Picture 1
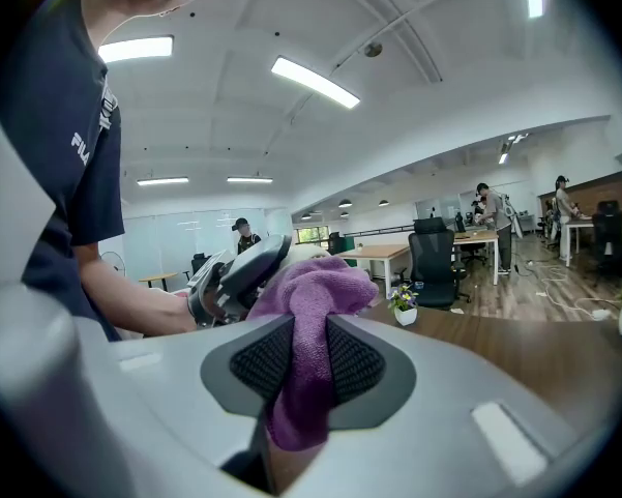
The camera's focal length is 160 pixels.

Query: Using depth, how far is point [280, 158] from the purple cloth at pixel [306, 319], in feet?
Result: Just about 16.8 feet.
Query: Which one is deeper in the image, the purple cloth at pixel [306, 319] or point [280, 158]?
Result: Point [280, 158] is more distant.
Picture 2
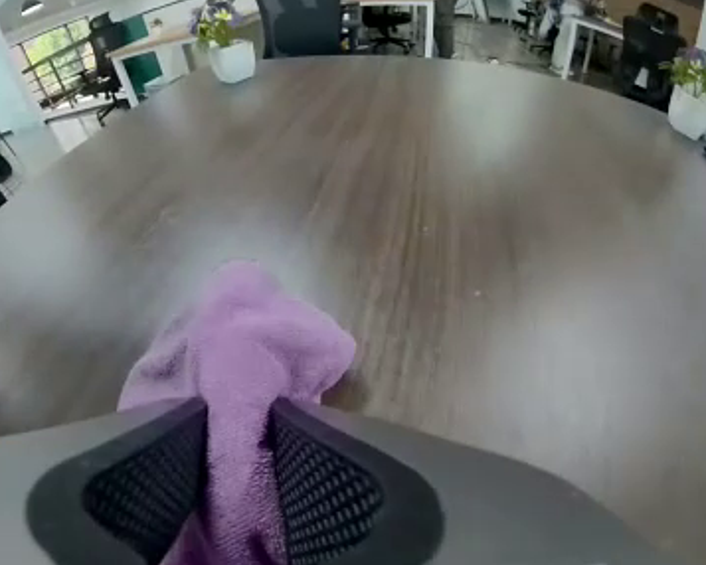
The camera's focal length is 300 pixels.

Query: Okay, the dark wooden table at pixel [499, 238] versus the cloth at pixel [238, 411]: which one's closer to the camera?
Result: The cloth is the nearer one.
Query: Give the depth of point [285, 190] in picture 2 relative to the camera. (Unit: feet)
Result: Approximately 0.8 feet.
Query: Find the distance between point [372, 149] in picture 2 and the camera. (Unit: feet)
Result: Depth: 0.9 feet.
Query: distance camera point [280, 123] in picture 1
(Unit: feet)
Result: Approximately 9.5 feet.
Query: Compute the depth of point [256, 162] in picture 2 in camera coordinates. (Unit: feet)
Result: Point [256, 162] in picture 2 sits about 0.9 feet away.
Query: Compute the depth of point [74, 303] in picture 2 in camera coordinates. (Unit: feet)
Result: Roughly 0.5 feet.
